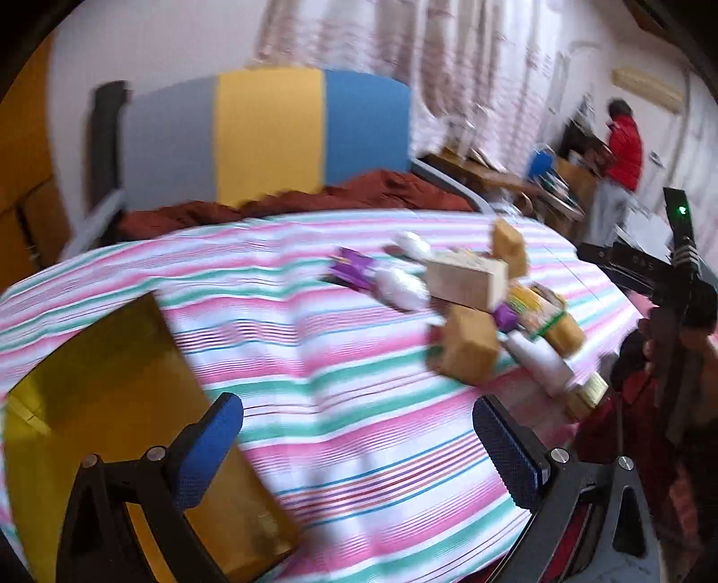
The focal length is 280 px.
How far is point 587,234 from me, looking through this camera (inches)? 59.7
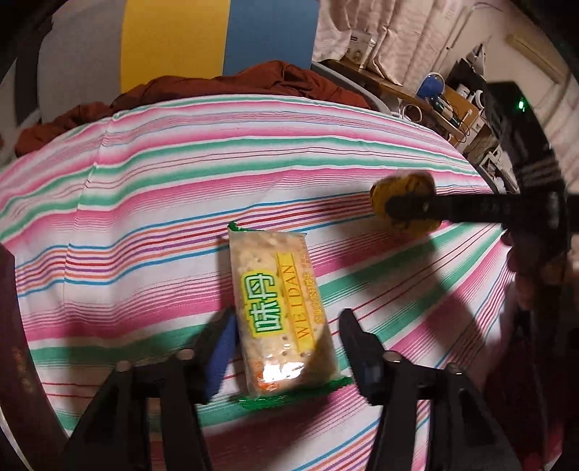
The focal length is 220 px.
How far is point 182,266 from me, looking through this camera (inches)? 5.3
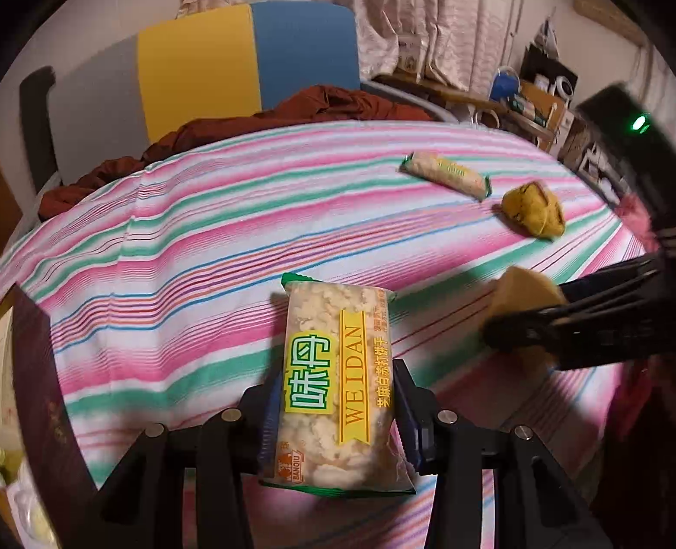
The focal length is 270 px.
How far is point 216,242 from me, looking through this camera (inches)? 7.6
